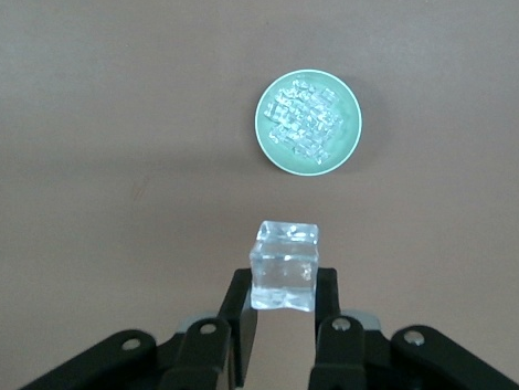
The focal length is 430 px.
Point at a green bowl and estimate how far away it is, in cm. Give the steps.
Pixel: (343, 143)
Opposite edges: (255, 122), (361, 122)
Apparent span = 361 - 255 = 106 px
Actual span ≈ 13.6 cm
Distance = focal length · actual span / apparent span = 430 · 13.6 / 106 = 55.2 cm
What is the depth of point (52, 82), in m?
0.590
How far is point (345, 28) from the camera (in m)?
0.576
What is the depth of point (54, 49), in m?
0.585
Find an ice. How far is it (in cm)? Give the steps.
Pixel: (284, 256)
Opposite edges: (250, 264), (318, 267)
Apparent span = √((318 - 250)² + (267 - 264)²) = 68 px
Actual span ≈ 2.4 cm
Distance = focal length · actual span / apparent span = 430 · 2.4 / 68 = 15.2 cm
